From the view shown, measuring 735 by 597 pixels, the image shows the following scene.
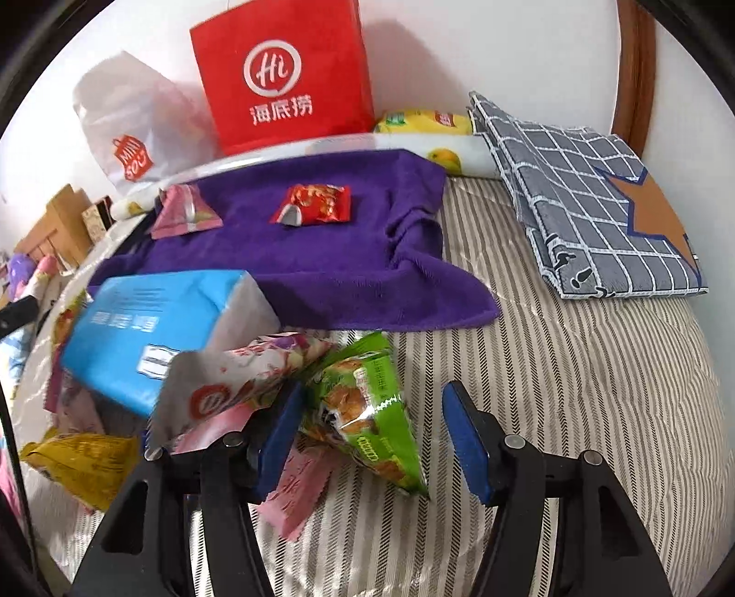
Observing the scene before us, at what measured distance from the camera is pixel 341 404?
0.102 meters

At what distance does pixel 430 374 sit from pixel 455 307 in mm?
43

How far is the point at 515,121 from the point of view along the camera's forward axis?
28.9 centimetres

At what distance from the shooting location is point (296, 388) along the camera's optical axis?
0.104 m

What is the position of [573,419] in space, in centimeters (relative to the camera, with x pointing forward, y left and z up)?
(11.7, -11.5, -6.6)

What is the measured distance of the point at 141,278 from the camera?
142 mm

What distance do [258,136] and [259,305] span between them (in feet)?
1.050

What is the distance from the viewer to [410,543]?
91 mm

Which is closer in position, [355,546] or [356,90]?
[355,546]

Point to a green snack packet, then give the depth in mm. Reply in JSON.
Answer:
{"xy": [367, 405], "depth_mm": 99}

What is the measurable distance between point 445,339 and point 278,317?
0.105 m

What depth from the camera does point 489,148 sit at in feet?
0.903

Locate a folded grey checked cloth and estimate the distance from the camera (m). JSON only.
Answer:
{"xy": [588, 215], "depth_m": 0.195}

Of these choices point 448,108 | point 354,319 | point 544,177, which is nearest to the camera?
point 354,319

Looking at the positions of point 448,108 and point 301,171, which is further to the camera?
point 448,108

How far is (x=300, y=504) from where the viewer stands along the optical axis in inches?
3.92

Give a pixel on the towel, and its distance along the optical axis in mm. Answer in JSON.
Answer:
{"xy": [298, 256], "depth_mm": 216}

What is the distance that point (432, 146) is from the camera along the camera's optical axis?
0.929 ft

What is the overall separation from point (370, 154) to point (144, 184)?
400mm

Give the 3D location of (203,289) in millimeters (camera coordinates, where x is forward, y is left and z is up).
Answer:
(126, 82, 6)
